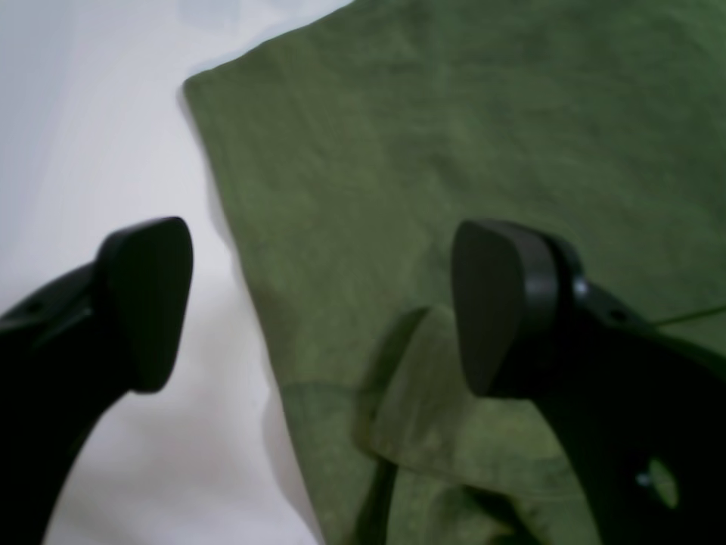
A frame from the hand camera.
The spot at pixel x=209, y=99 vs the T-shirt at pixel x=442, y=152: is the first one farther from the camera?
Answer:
yes
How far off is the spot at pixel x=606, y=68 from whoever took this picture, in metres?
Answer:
~0.195 m
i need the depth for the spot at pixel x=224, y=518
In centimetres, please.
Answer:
~19.2 cm
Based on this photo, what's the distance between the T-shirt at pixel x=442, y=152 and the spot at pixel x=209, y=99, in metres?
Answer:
~0.139 m
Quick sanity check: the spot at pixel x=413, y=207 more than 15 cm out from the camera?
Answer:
yes
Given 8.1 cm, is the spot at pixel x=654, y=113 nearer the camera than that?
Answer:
no
